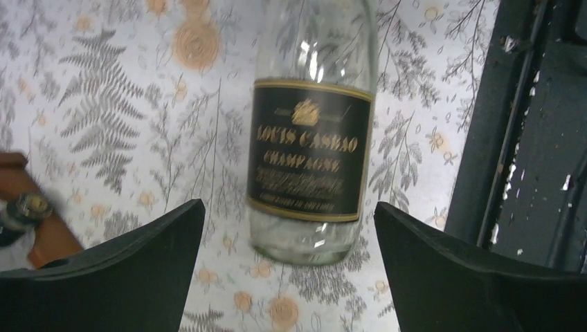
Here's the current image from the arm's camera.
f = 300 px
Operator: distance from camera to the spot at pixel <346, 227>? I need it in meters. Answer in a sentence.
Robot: From the viewpoint of this photo, the spot at pixel <346, 227> is 0.183 metres away.
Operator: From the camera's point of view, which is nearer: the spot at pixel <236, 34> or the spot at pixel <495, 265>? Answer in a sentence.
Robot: For the spot at pixel <236, 34> versus the spot at pixel <495, 265>, closer to the camera is the spot at pixel <495, 265>.
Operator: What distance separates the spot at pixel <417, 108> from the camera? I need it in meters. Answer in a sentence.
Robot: The z-distance from the camera to the spot at pixel <417, 108> is 0.232 metres.
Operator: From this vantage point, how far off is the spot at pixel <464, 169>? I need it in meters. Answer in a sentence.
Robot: Relative to the camera, the spot at pixel <464, 169> sits at a depth of 0.230 metres.
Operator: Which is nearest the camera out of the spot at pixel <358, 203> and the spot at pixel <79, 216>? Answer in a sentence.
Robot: When the spot at pixel <358, 203> and the spot at pixel <79, 216> are compared by distance to the camera, the closer is the spot at pixel <358, 203>.
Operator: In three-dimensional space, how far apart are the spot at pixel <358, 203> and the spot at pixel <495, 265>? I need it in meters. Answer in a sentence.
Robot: The Euclidean distance from the spot at pixel <358, 203> to the spot at pixel <495, 265> measures 0.117 metres.
